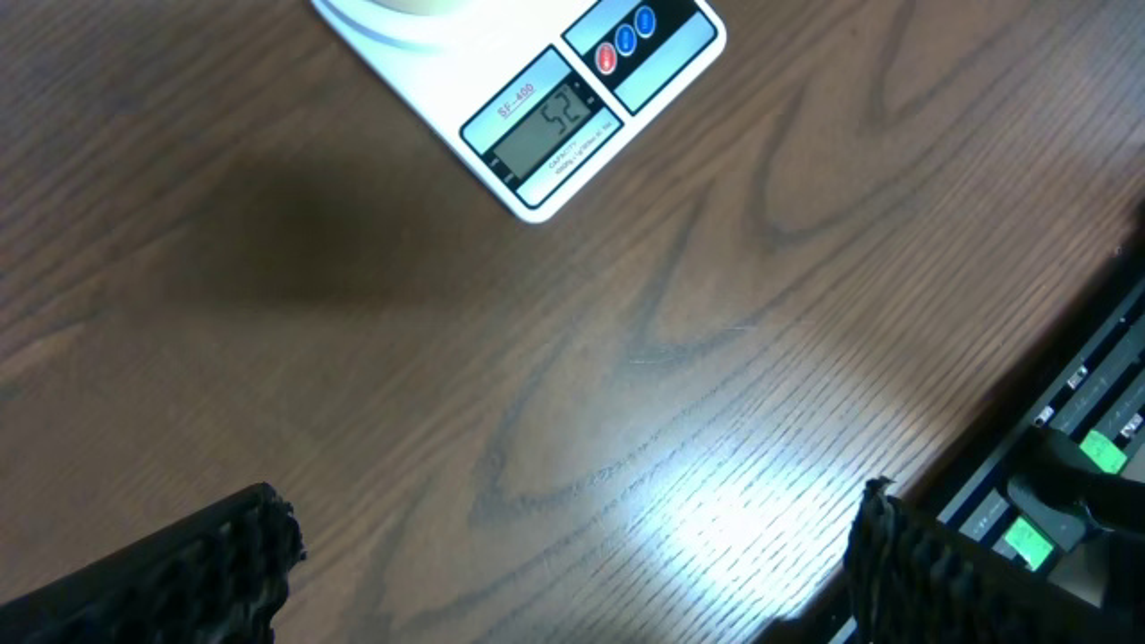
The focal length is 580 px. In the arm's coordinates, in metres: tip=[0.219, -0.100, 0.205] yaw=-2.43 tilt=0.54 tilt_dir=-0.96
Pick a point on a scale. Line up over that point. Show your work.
Scale: at (539, 79)
Going straight down, the gripper lands at: (551, 419)
Gap right in the picture ≈ -0.009 m
Gap up in the picture ≈ 0.174 m
Picture right, in the arm's axes = (cos(yaw), sin(yaw)) = (cos(-2.43), sin(-2.43)) = (-0.757, -0.653)
Picture up, in the arm's axes = (-sin(yaw), cos(yaw)) = (0.653, -0.757)
Move = gap right × picture right + gap up × picture up = -0.009 × (-0.757, -0.653) + 0.174 × (0.653, -0.757) = (0.120, -0.126) m
New position = tip + move = (0.219, -0.100) + (0.120, -0.126) = (0.339, -0.226) m
Length of the move = √(0.120² + (-0.126)²) = 0.174 m
Lined up before the move (within 0.02 m)? 0.174 ≥ 0.02, so no
